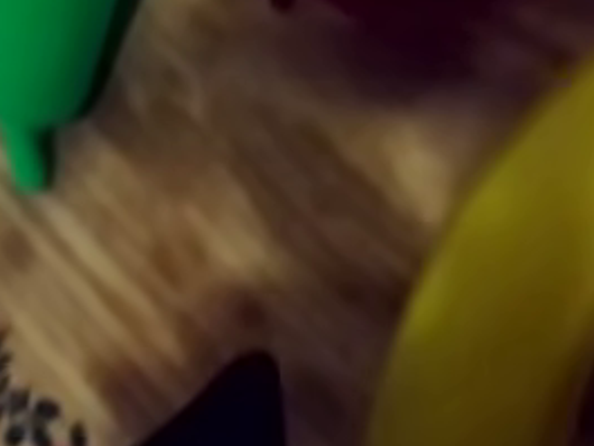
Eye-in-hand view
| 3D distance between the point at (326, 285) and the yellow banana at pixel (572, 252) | 2.4 inches |
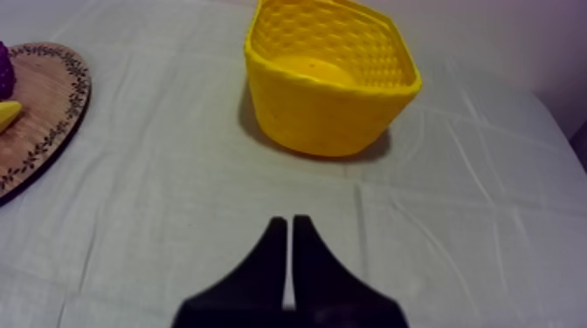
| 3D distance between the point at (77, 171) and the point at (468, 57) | 29.2 inches |
